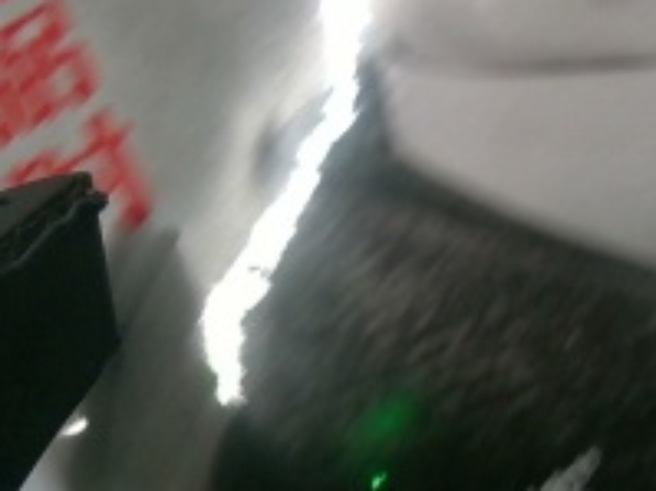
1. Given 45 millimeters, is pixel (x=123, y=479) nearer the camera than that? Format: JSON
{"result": false}
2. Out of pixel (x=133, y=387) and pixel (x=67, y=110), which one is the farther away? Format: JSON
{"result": "pixel (x=67, y=110)"}
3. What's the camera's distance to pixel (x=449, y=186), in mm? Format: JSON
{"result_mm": 109}
